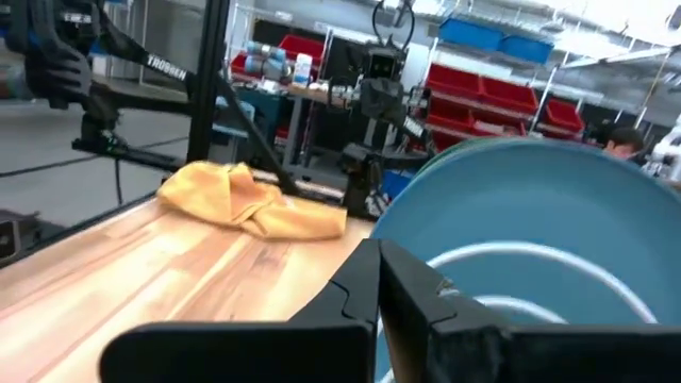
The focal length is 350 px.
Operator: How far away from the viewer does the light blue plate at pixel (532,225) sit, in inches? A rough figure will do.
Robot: roughly 10in
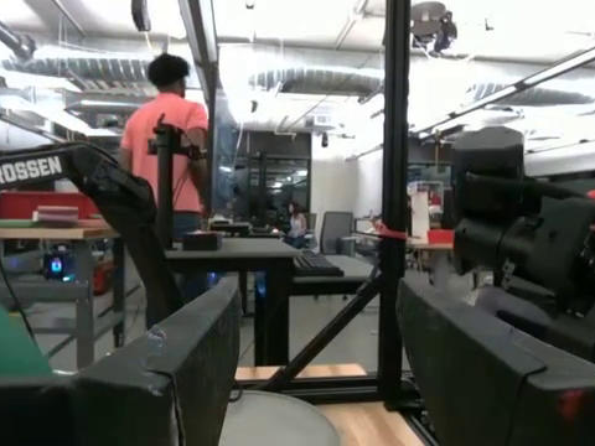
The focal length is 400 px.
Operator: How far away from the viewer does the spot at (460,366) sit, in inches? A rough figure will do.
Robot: roughly 3in
